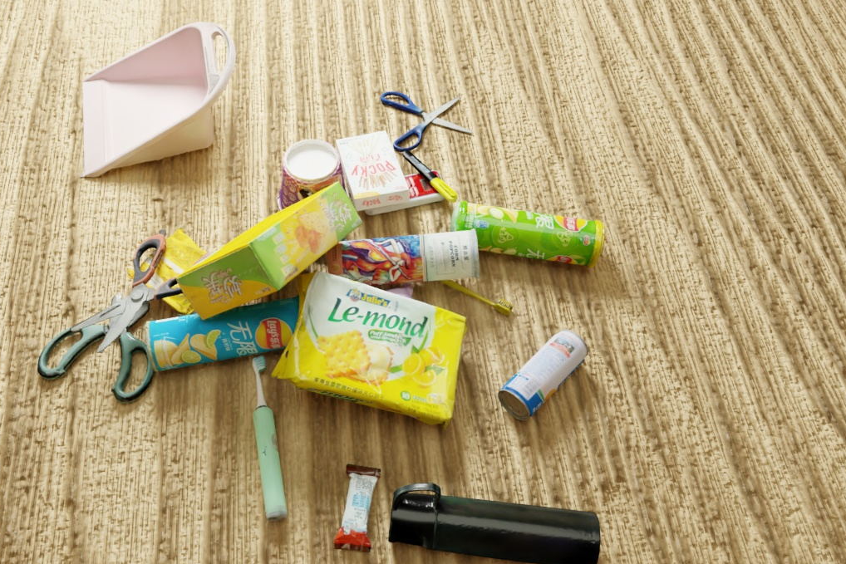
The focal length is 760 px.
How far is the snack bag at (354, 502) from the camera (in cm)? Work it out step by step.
Opposite edges: (363, 466), (352, 549)
Physical size across the view ≈ 10.3 cm
Size in the image = √((363 − 352)² + (549 − 466)²) = 84 px
Depth = focal length × physical size ÷ size in the image = 760 × 10.3 ÷ 84 = 93.2 cm
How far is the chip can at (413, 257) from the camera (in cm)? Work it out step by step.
Opposite edges: (329, 272), (478, 259)
Physical size across the view ≈ 21.2 cm
Size in the image = √((478 − 329)² + (272 − 259)²) = 150 px
Depth = focal length × physical size ÷ size in the image = 760 × 21.2 ÷ 150 = 107.4 cm
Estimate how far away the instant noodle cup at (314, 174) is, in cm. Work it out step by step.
Opposite edges: (331, 144), (280, 209)
Physical size across the view ≈ 12.4 cm
Size in the image = √((331 − 280)² + (209 − 144)²) = 83 px
Depth = focal length × physical size ÷ size in the image = 760 × 12.4 ÷ 83 = 113.5 cm
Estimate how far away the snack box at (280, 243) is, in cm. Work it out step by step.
Opposite edges: (191, 305), (351, 200)
Physical size across the view ≈ 25.2 cm
Size in the image = √((351 − 191)² + (305 − 200)²) = 191 px
Depth = focal length × physical size ÷ size in the image = 760 × 25.2 ÷ 191 = 100.3 cm
